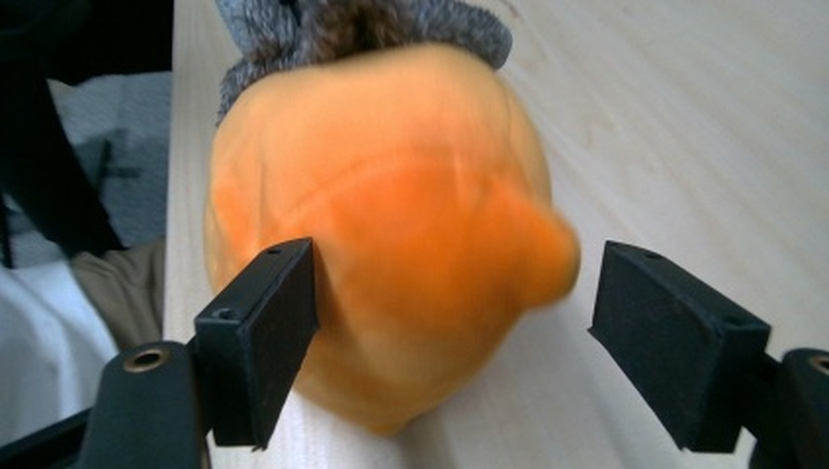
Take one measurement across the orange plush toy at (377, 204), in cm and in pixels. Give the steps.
Real size ≈ 11.0 cm
Opposite edges: (272, 74), (494, 349)
Size in the image = √((494 - 272)² + (349 - 74)²) = 353 px
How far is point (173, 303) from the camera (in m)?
0.20
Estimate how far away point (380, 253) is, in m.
0.11
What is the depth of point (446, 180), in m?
0.11
